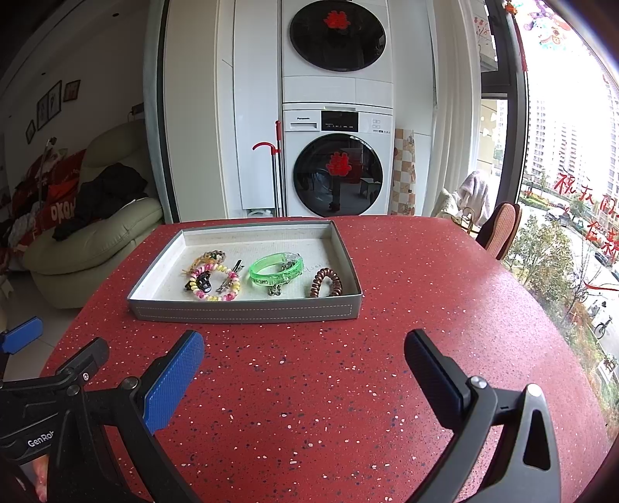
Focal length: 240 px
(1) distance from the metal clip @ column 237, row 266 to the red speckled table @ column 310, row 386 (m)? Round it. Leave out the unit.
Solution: 0.20
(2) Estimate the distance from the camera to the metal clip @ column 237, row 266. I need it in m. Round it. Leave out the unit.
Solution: 0.34
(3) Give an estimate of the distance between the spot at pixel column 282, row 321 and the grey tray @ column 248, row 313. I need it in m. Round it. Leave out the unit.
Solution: 0.04
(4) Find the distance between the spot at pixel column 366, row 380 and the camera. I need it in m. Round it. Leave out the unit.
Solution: 0.20
